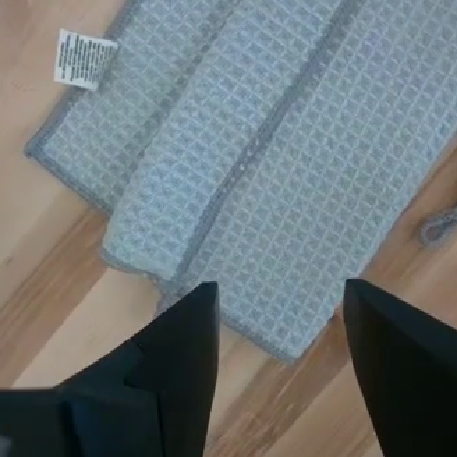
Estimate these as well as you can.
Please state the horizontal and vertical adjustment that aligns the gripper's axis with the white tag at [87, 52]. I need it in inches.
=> 3.2 in to the left / 2.3 in up.
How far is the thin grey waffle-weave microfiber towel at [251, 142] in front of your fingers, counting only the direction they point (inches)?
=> Roughly 5.2 in.
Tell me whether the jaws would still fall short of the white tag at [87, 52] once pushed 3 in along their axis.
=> Yes.
